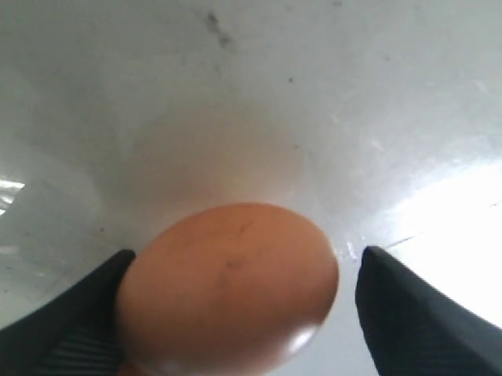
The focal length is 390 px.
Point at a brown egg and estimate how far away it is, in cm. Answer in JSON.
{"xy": [232, 289], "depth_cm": 8.8}
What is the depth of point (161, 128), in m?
0.09
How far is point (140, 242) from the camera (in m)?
0.12
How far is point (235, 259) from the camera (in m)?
0.09
